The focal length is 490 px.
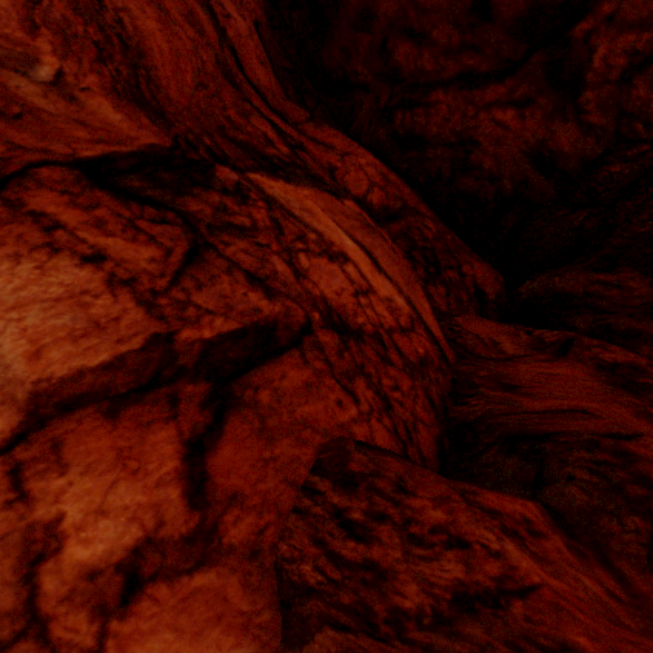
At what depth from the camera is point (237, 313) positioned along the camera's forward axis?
3498mm

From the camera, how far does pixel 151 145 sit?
4733mm

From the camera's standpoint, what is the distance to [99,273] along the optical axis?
10.6 feet

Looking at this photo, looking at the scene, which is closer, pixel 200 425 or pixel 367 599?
pixel 367 599

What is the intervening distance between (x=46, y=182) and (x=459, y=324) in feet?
16.0

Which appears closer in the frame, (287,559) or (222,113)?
(287,559)

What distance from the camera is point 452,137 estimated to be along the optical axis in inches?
410

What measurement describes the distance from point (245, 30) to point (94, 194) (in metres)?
6.52

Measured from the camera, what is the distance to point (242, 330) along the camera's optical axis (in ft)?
11.2

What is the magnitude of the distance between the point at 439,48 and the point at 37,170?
26.1 ft

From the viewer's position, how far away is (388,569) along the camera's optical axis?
2.32 metres

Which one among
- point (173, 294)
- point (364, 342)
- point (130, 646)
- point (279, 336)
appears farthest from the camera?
point (364, 342)

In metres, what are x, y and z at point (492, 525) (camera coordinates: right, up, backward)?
(0.79, -0.97, -2.38)

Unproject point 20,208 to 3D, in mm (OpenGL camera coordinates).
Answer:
(-2158, 820, -3389)

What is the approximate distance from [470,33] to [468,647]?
9.69m

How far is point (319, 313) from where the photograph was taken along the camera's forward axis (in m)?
4.12

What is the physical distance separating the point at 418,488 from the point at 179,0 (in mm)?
7708

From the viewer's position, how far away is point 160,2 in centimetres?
701

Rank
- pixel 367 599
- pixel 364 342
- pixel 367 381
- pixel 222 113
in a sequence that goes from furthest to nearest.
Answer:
pixel 222 113 → pixel 364 342 → pixel 367 381 → pixel 367 599

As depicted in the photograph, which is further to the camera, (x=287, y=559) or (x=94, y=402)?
(x=94, y=402)

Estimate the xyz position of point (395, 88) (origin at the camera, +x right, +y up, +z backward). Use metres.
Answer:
(1.23, 4.45, -10.29)

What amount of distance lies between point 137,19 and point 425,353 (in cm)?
530

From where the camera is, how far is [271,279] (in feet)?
13.1
